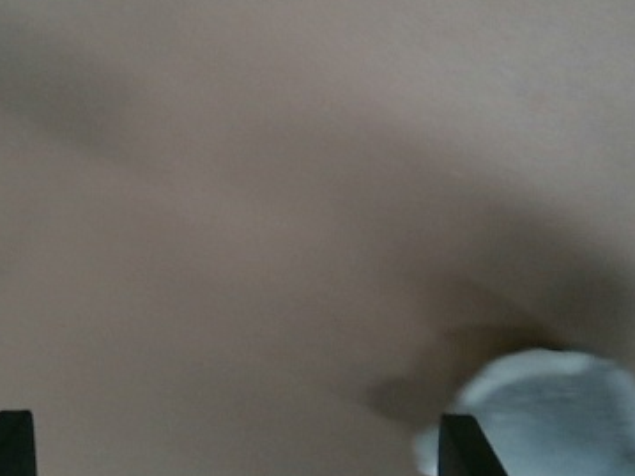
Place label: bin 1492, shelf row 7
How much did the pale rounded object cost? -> Can't tell from the photo.
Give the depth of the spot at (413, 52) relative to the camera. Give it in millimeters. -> ~291mm
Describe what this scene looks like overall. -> The view is mostly a plain, brownish-grey surface with soft shadows across it. A blurry, pale bluish-grey object with a rounded edge sits in the bottom right corner. Two dark gripper tips show along the bottom edge.
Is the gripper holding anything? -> Nothing is clearly held between the two dark tips, though the right one overlaps a pale object in the view.
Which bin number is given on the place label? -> The label gives bin 1492.
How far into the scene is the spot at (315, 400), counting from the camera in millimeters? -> ~351mm
